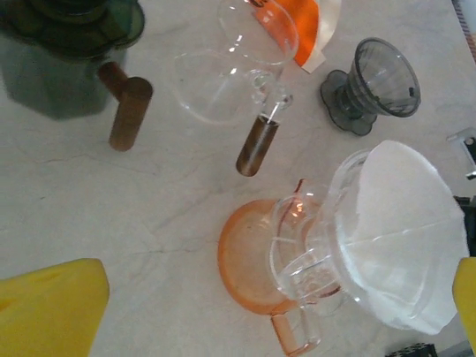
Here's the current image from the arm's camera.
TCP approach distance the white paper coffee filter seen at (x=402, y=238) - 7.0 cm
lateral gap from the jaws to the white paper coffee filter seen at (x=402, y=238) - right 6.3 cm
